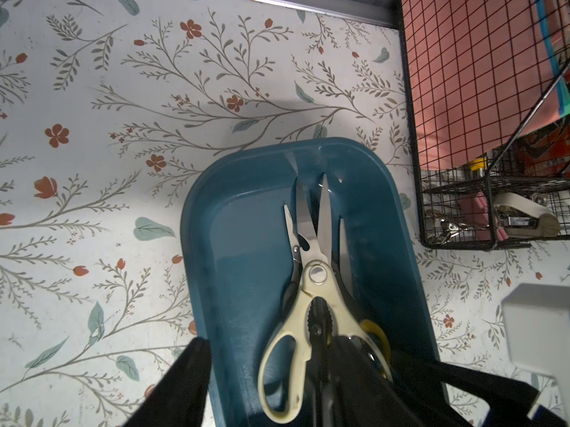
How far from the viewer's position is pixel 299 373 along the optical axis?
19.1cm

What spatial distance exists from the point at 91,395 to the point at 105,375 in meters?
0.014

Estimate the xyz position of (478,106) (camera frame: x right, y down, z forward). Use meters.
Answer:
(0.169, -0.089, 0.225)

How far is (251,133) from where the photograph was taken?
22.6 centimetres

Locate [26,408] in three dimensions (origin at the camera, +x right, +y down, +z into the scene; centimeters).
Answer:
(-17.9, 12.6, 15.2)

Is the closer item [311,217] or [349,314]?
[349,314]

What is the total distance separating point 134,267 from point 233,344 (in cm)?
10.0

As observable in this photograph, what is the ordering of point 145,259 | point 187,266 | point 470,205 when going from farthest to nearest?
1. point 470,205
2. point 145,259
3. point 187,266

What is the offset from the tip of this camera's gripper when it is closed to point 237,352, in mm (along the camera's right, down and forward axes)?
(-33, 58, 103)

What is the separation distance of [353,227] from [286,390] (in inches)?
5.82

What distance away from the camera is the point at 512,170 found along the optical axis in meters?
0.322

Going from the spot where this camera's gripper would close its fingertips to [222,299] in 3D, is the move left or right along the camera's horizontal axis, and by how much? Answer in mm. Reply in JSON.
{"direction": "left", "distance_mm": 45}

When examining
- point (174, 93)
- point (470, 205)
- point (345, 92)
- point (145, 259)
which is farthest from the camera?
point (470, 205)

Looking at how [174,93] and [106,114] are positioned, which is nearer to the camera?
[106,114]

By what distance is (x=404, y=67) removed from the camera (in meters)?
0.296

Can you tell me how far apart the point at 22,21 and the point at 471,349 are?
1.684ft

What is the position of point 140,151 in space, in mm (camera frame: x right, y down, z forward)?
(-122, -49, 192)

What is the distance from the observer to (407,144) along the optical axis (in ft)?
0.941

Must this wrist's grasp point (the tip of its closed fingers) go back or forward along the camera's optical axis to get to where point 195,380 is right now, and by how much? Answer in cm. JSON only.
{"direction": "back", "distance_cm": 1.8}

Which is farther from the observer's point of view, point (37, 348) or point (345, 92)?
point (345, 92)

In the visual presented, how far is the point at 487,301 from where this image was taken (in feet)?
0.986

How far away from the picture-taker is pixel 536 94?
0.621ft

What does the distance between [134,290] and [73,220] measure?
68mm

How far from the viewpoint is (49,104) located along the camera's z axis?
173mm

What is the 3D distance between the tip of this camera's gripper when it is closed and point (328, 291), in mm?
111

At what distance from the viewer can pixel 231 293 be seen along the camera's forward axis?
20.2 centimetres
